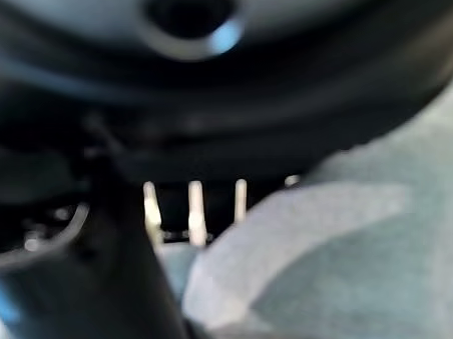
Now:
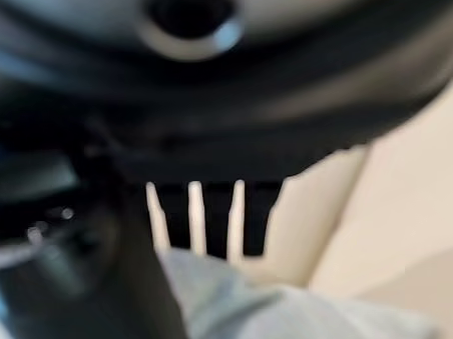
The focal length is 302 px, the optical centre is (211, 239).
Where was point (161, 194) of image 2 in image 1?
on the gripper
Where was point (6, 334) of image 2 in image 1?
on the gripper
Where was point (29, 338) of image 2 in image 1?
on the gripper
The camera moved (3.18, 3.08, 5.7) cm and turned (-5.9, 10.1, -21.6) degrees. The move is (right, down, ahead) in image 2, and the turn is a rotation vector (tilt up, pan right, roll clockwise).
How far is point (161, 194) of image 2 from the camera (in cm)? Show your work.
Match in image 1: it moves with the camera, so can't triangulate
Estimated depth ~ 11.5 cm
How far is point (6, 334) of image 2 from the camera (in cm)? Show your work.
Match in image 1: it moves with the camera, so can't triangulate
Estimated depth ~ 6.1 cm
